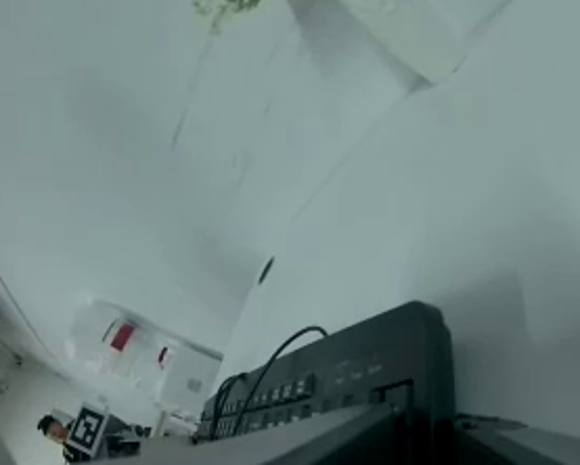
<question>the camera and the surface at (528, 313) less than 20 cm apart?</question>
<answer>yes</answer>
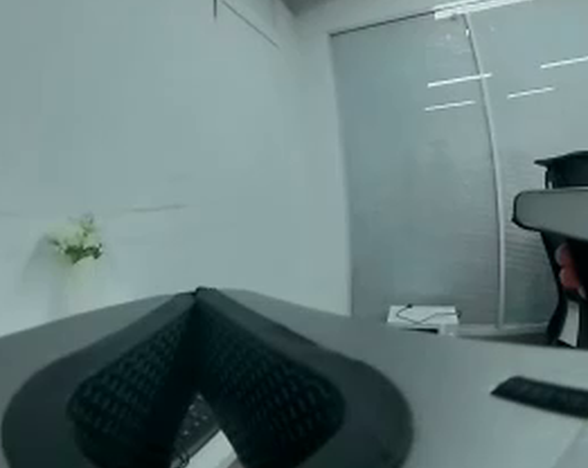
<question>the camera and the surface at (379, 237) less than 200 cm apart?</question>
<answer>no</answer>
